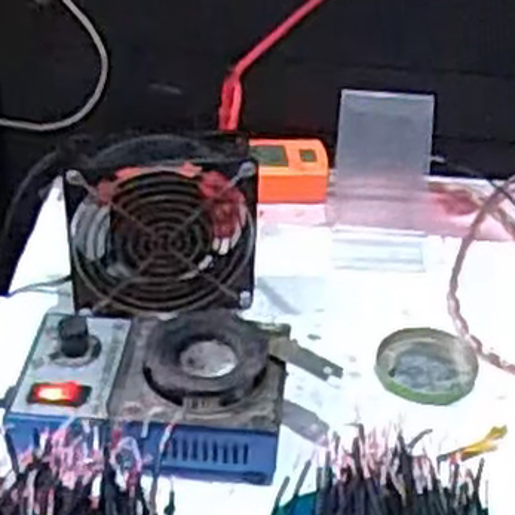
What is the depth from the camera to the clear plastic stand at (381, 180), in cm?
77.5
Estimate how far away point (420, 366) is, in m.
0.68
